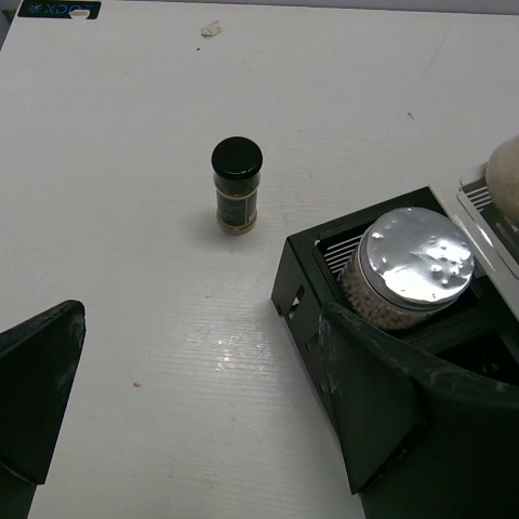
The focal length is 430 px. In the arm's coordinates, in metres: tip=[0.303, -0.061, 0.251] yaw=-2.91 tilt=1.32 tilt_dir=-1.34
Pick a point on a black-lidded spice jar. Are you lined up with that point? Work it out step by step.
Black-lidded spice jar: at (238, 157)
Where the gripper would land, going straight down: (210, 399)
Error right in the picture ~ 0.022 m
Error up in the picture ~ 0.171 m
Picture right, in the arm's axes = (cos(yaw), sin(yaw)) = (cos(-2.91), sin(-2.91)) = (-0.973, -0.230)
Picture up, in the arm's axes = (-sin(yaw), cos(yaw)) = (0.230, -0.973)
Move = error right * picture right + error up * picture up = 0.022 * (-0.973, -0.230) + 0.171 * (0.230, -0.973) = (0.018, -0.171) m
New position = tip + move = (0.303, -0.061) + (0.018, -0.171) = (0.321, -0.232) m
Distance to move = sqrt(0.018**2 + (-0.171)**2) = 0.172 m
Lined up (within 0.02 m)? 0.172 >= 0.02, so no
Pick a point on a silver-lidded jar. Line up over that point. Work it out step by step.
Silver-lidded jar: at (411, 265)
Where the gripper would land, going straight down: (210, 399)
Error right in the picture ~ 0.107 m
Error up in the picture ~ 0.046 m
Picture right, in the arm's axes = (cos(yaw), sin(yaw)) = (cos(-2.91), sin(-2.91)) = (-0.973, -0.230)
Picture up, in the arm's axes = (-sin(yaw), cos(yaw)) = (0.230, -0.973)
Move = error right * picture right + error up * picture up = 0.107 * (-0.973, -0.230) + 0.046 * (0.230, -0.973) = (-0.094, -0.069) m
New position = tip + move = (0.303, -0.061) + (-0.094, -0.069) = (0.209, -0.130) m
Distance to move = sqrt((-0.094)**2 + (-0.069)**2) = 0.117 m
Lined up before the move (within 0.02 m)? 0.117 >= 0.02, so no
